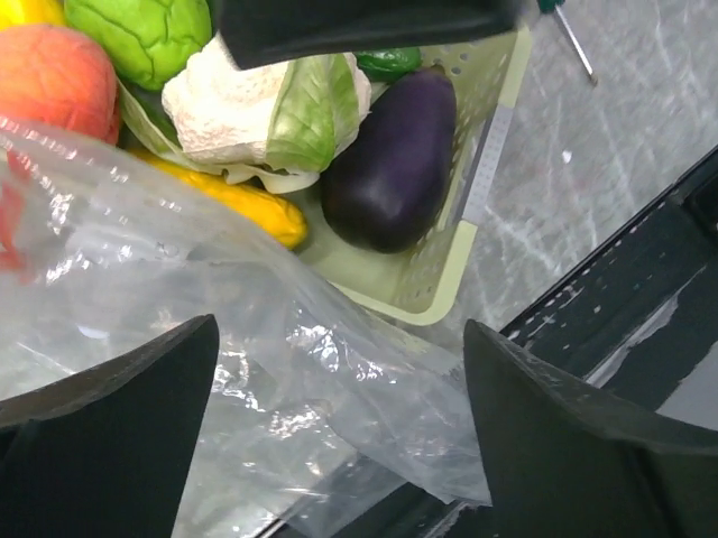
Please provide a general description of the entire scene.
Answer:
A light green basket holding colourful vegetable-like items, including a cauliflower and an eggplant, rests on a grey, marbled surface. A sheet of clear plastic covers part of the basket and the area beside it. Dark gripper parts are visible at the edges of the view.
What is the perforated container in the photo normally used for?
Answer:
Holding or storing items.
Give me the range from the camera to the eggplant @ column 390, row 157. Report lengths in centimeters. Reply in plain English.
Answer:
Roughly 27.8 cm.
